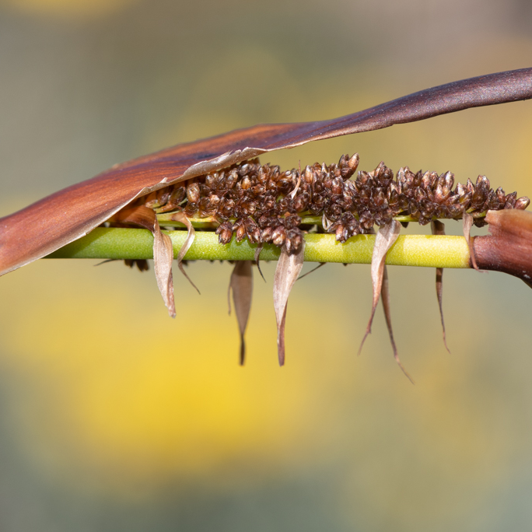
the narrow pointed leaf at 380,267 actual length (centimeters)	1.4
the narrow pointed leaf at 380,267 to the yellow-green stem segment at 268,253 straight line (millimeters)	12
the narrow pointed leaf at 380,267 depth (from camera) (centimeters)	6.4
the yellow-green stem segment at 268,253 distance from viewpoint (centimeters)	6.8
